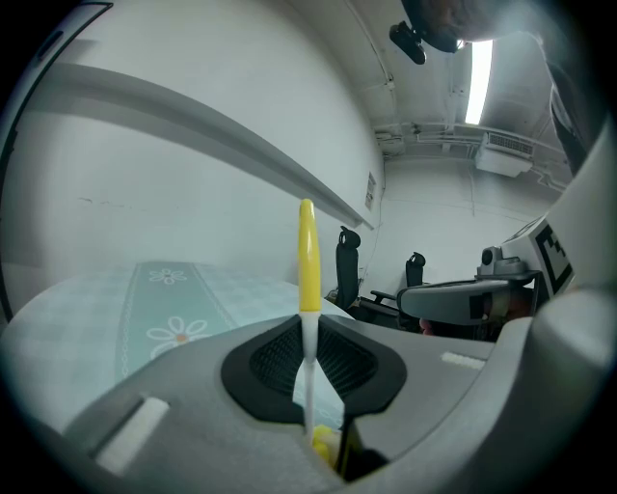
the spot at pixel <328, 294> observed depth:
2.02 m
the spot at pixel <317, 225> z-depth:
1.54 m
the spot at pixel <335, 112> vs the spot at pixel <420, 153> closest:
The spot at pixel <335, 112>
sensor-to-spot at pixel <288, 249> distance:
1.26 m
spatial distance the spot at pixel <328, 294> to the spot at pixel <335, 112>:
2.24 m
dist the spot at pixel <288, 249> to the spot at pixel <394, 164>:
2.97 m
